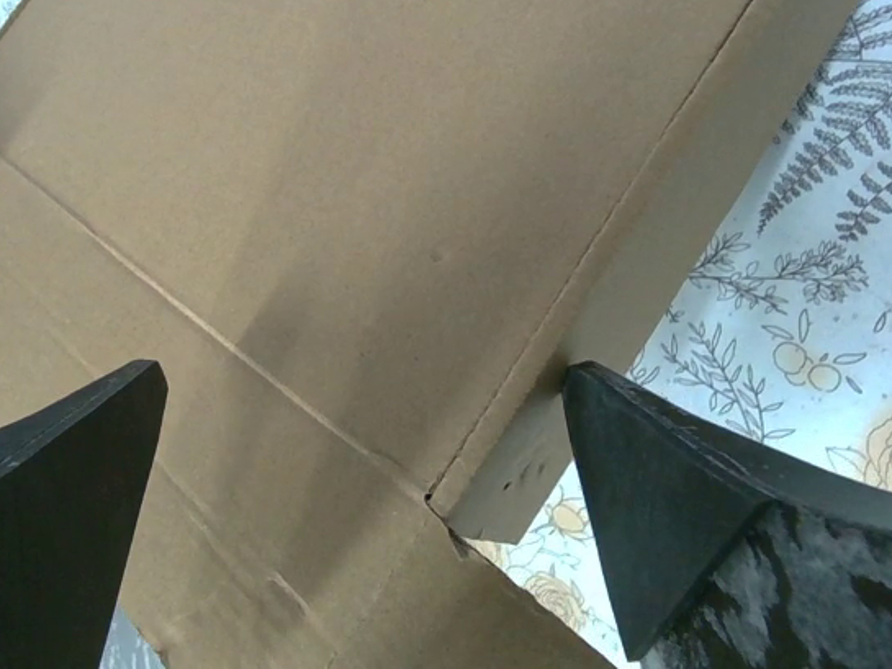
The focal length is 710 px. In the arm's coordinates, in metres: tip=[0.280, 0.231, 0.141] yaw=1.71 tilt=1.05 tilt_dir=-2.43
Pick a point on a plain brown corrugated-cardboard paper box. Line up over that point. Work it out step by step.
Plain brown corrugated-cardboard paper box: pixel (333, 161)
Where the gripper would land: (385, 367)
Gap right in the picture ≈ -0.027 m
Gap up in the picture ≈ 0.047 m
Picture right, in the arm's axes = (cos(yaw), sin(yaw)) = (cos(1.71), sin(1.71)) = (-0.139, 0.990)
Picture up, in the arm's axes = (-sin(yaw), cos(yaw)) = (-0.990, -0.139)
Move = gap right * picture right + gap up * picture up = -0.027 * (-0.139, 0.990) + 0.047 * (-0.990, -0.139) = (-0.043, -0.033) m
Goal = tip + move = (0.280, 0.231) + (-0.043, -0.033) = (0.237, 0.198) m
Distance to move = sqrt((-0.043)^2 + (-0.033)^2) = 0.054 m
Already lined up (within 0.02 m)? 0.054 >= 0.02, so no
